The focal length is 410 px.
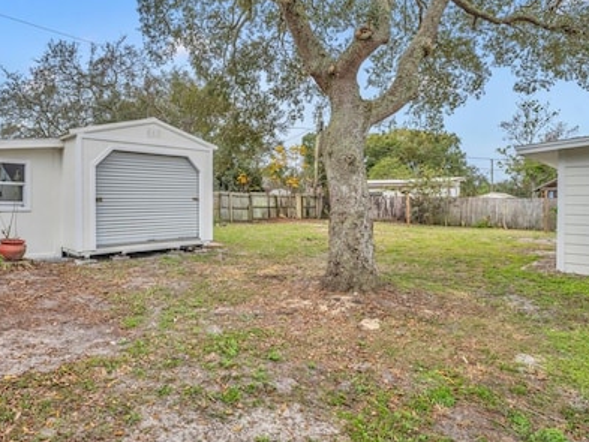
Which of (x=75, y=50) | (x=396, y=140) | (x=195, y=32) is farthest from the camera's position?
(x=396, y=140)

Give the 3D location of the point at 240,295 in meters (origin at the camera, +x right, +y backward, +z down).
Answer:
(-0.69, -5.11, 0.91)

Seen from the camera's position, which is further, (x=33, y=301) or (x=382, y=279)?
(x=382, y=279)

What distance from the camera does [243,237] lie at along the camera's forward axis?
1178 centimetres

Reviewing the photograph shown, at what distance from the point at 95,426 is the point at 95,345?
131cm

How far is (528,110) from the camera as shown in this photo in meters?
19.7

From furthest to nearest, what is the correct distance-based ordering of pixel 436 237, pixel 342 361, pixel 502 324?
pixel 436 237 > pixel 502 324 > pixel 342 361

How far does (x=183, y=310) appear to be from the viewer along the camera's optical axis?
4.40m

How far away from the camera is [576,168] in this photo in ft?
23.4

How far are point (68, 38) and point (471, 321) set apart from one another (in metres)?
18.2

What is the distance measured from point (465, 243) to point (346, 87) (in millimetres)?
7386

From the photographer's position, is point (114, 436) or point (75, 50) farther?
point (75, 50)

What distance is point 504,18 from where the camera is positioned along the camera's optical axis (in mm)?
7007

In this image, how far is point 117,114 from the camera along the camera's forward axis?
16.7 metres

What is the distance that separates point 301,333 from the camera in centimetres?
381

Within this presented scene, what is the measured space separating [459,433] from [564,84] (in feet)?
27.2

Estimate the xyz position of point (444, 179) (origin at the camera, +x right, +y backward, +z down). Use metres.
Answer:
(6.23, -18.31, -1.83)

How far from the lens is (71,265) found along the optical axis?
6.89m

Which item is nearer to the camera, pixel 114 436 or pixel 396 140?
pixel 114 436

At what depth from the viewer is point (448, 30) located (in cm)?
782

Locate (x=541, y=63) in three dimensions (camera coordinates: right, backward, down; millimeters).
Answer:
(4486, -8016, -2917)

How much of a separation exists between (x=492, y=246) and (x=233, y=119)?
705 centimetres

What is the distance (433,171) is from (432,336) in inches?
627
